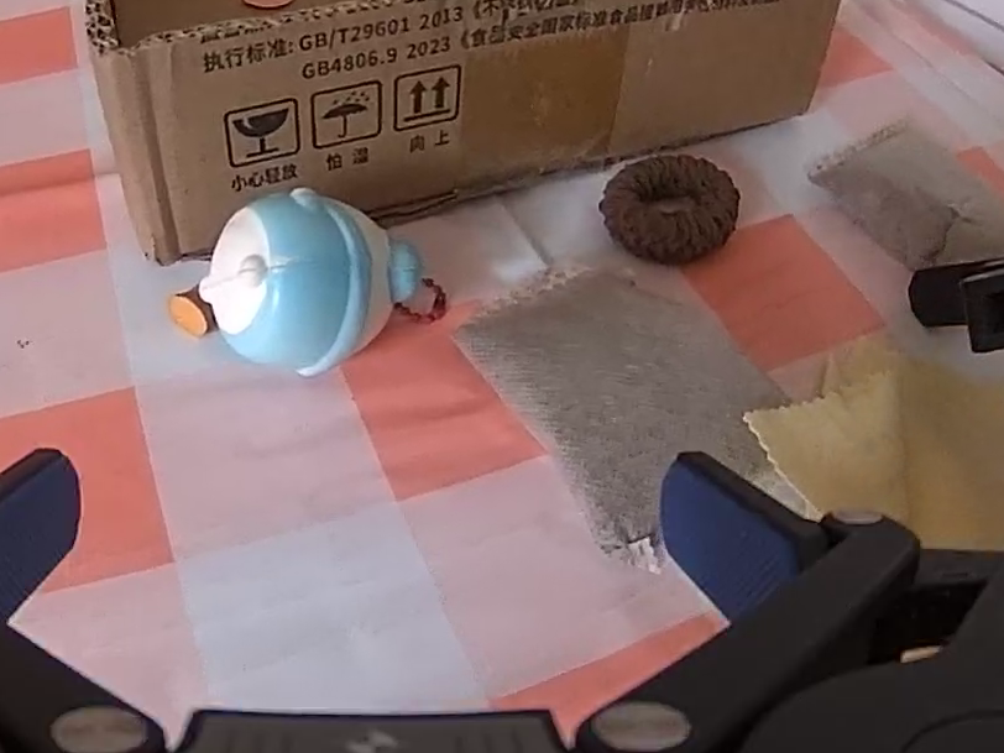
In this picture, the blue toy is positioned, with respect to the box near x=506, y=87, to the left.
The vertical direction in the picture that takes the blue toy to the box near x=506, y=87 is up.
